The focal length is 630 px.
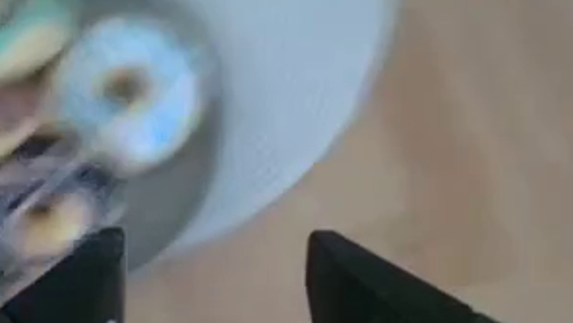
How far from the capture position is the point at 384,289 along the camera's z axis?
0.286 ft

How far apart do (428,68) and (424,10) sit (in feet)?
0.126

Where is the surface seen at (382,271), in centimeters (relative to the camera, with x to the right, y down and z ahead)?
(1.3, 1.6, 9.5)

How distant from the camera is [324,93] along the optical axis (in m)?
0.373

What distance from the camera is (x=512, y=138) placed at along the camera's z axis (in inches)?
15.39

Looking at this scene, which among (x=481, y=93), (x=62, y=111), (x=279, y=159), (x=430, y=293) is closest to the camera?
(x=430, y=293)

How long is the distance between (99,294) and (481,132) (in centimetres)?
33.6

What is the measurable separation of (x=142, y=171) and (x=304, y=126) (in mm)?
99

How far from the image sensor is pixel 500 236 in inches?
14.62

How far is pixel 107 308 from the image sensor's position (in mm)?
89

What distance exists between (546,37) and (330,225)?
0.182m

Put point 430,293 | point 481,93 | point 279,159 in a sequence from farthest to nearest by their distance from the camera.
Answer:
point 481,93 → point 279,159 → point 430,293

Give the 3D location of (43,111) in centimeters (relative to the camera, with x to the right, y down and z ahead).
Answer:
(-12.3, -2.6, 30.4)

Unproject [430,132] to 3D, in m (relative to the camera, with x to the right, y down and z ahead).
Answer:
(0.079, -0.016, 0.381)

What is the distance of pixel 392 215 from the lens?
1.187 ft

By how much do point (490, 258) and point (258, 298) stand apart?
0.129m

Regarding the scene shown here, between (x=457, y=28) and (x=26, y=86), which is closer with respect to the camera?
(x=26, y=86)

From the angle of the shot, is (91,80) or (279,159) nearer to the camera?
(91,80)

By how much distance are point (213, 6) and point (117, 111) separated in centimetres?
10.1

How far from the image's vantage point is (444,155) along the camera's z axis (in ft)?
1.243

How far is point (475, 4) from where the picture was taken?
413 mm

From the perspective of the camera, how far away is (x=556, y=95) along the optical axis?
40.5 centimetres
